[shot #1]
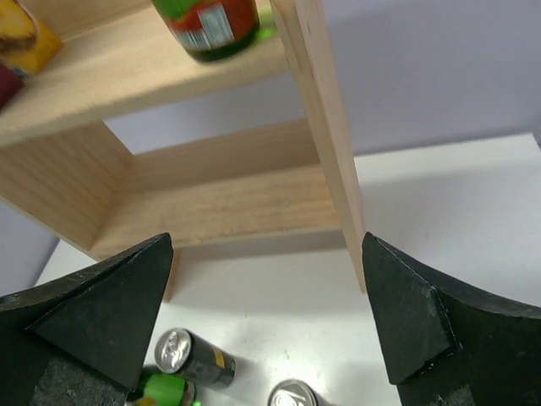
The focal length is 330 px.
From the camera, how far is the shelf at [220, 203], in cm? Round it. 46
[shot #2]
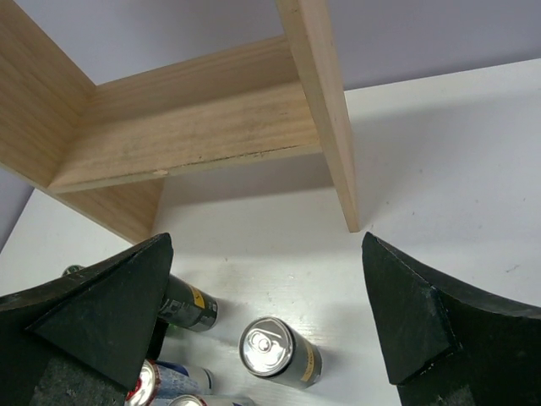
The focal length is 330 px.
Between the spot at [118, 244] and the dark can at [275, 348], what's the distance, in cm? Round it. 45
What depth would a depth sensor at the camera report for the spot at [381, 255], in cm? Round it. 12
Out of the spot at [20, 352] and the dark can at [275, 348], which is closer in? spot at [20, 352]
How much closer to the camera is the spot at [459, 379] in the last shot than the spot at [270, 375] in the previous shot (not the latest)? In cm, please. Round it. 44
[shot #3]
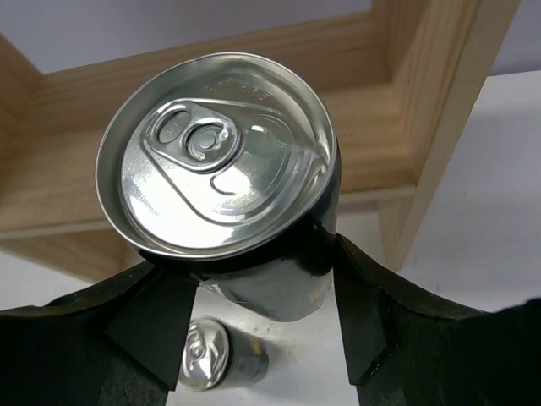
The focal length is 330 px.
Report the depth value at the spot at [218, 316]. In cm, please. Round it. 43
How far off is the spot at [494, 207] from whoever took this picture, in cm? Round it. 42
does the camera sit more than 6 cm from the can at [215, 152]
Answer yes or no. yes
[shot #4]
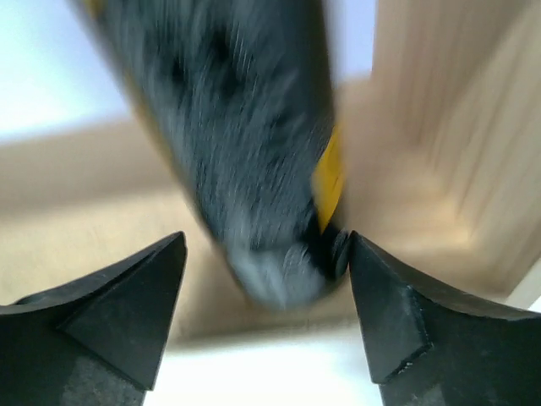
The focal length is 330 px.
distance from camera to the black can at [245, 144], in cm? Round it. 8
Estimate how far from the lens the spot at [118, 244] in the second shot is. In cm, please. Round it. 64
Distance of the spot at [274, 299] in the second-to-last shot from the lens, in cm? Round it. 14
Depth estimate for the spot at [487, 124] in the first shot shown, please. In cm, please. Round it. 63
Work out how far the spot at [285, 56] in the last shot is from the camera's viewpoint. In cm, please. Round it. 7
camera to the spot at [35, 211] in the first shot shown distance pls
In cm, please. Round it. 42
